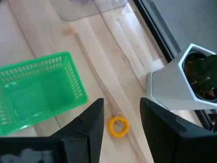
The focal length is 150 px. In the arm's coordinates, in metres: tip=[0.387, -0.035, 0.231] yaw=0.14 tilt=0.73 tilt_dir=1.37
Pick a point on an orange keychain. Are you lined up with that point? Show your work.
Orange keychain: at (118, 126)
Where the gripper would land if lowered vertically: (84, 120)
Gap right in the image ~ 0.081 m
Gap up in the image ~ -0.010 m
Image right, in the arm's axes = (cos(yaw), sin(yaw)) = (cos(0.14), sin(0.14)) = (0.990, 0.140)
Image up, in the arm's axes = (-sin(yaw), cos(yaw)) = (-0.140, 0.990)
Move = gap right * image right + gap up * image up = 0.081 * (0.990, 0.140) + (-0.010) * (-0.140, 0.990) = (0.082, 0.001) m
Target = tip + move = (0.387, -0.035) + (0.082, 0.001) = (0.469, -0.034) m
Length of the move = sqrt(0.082**2 + 0.001**2) = 0.082 m
Lined up (within 0.02 m)? 0.082 >= 0.02, so no
